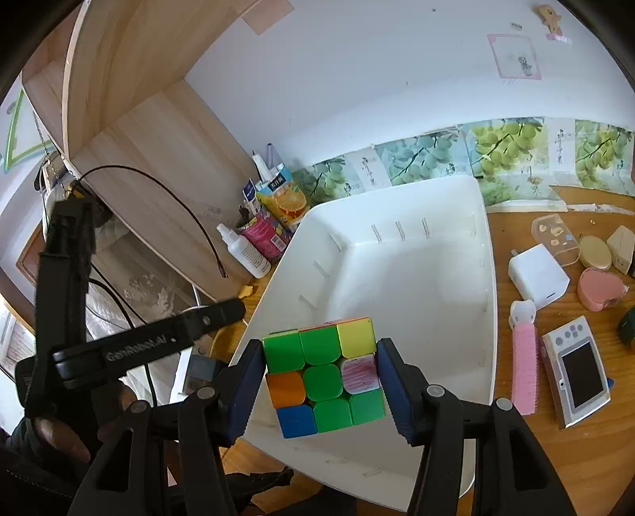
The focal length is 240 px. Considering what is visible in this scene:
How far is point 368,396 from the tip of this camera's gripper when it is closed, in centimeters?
3.6

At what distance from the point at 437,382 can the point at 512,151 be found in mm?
363

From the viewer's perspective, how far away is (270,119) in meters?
0.393

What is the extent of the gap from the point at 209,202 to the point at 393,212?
0.336 m

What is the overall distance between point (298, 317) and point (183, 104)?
1.573 ft

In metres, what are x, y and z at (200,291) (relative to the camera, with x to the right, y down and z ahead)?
(-0.230, 0.019, 0.426)

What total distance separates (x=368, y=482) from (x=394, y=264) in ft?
0.865

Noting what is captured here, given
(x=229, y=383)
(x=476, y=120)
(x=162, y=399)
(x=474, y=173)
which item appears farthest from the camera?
(x=162, y=399)

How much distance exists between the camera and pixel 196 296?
1.388 feet

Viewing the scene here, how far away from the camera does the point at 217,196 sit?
0.434 meters

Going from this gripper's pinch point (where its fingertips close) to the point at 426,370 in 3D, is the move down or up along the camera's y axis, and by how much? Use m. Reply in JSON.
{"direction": "down", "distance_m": 0.053}

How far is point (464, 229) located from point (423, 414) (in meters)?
0.286

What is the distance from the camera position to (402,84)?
26.1 centimetres

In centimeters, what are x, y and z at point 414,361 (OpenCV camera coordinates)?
(9.6, 8.3, 23.0)

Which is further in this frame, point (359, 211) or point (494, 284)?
point (359, 211)

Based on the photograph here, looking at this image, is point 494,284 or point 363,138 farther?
point 363,138

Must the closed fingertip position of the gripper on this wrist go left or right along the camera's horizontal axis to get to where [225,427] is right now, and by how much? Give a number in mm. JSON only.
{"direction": "left", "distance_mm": 31}

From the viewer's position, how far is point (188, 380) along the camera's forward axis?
33.8cm

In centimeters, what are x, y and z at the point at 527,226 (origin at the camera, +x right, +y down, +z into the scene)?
(27.2, -7.2, 23.4)

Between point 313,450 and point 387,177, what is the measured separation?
17.50 inches

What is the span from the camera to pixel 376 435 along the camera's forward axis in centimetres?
20.0

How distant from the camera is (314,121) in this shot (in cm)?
37.2

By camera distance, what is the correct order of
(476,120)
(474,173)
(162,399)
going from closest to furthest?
(476,120)
(474,173)
(162,399)

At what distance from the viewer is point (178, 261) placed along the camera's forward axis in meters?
0.382

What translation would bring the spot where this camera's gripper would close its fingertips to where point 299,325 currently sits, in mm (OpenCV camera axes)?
(-31, 23, 195)

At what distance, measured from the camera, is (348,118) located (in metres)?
0.346

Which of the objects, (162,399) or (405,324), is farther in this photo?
(162,399)
